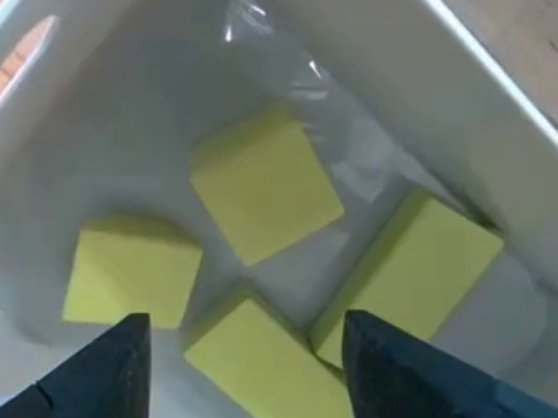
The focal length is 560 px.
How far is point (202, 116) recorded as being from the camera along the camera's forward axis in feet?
0.556

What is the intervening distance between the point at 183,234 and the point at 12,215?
0.179 ft

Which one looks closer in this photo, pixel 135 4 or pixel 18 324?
pixel 135 4

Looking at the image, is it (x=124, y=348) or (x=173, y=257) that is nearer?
(x=124, y=348)

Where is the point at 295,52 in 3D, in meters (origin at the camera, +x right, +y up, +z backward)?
(0.004, 0.045, -0.168)

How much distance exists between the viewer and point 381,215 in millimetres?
190

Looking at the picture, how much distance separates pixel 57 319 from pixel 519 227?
146 millimetres

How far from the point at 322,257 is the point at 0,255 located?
10.6cm

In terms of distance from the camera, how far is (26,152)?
0.162m

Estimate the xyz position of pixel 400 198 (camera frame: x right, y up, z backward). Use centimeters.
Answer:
(3.8, 0.3, -18.9)

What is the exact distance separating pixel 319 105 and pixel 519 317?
0.103m

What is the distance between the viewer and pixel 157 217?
0.177 meters

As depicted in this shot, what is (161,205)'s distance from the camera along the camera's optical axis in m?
0.176

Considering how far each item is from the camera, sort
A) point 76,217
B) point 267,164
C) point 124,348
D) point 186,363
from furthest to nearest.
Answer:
point 186,363 → point 76,217 → point 267,164 → point 124,348

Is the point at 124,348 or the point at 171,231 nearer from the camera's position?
the point at 124,348

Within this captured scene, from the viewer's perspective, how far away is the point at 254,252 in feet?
0.516

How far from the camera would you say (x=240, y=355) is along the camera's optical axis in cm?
18.2

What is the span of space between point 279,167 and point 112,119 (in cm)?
5.3

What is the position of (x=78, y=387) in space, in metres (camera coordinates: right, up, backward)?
(-0.026, -0.023, -0.070)

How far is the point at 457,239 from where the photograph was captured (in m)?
0.179

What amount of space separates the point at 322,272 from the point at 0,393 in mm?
117

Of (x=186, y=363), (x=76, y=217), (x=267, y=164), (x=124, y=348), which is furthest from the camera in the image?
(x=186, y=363)

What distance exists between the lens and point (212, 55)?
16.5cm
